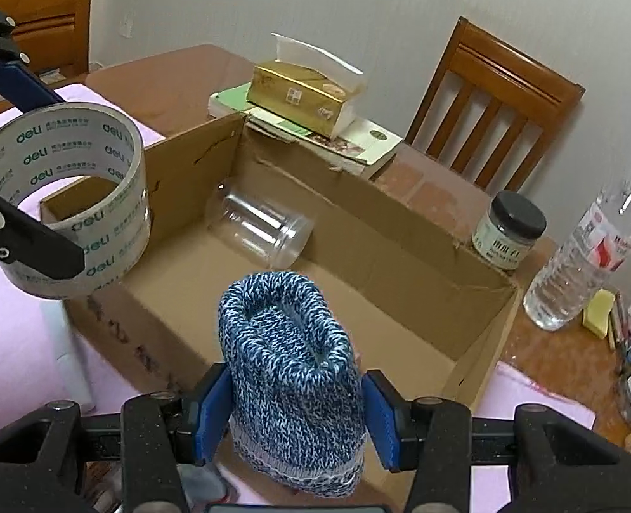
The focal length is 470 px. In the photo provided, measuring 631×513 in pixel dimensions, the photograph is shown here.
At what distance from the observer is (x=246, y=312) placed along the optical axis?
0.143 m

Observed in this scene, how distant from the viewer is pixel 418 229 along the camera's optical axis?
0.383 m

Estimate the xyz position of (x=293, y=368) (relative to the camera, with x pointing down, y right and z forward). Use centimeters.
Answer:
(2.9, -0.6, 12.2)

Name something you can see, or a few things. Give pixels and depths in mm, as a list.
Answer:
- blue knit sock [292,379]: 121 mm
- jar [260,227]: 415 mm

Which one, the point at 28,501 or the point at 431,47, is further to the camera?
the point at 431,47

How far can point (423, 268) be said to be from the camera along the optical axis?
1.298ft

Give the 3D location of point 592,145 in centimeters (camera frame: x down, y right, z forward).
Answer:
(-30.2, 74.9, 109.6)

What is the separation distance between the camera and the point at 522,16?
1043mm

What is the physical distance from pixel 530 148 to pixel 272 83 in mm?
862

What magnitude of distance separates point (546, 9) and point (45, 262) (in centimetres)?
126.8

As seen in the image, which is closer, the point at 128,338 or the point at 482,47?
the point at 128,338

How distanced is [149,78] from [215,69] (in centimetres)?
12.3

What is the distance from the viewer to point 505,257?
52.3 cm

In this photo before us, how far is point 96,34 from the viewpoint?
6.420 feet

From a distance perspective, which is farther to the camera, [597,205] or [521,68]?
[521,68]

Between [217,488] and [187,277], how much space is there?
0.209 metres

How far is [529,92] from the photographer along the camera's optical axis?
3.566ft

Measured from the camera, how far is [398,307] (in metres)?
0.426
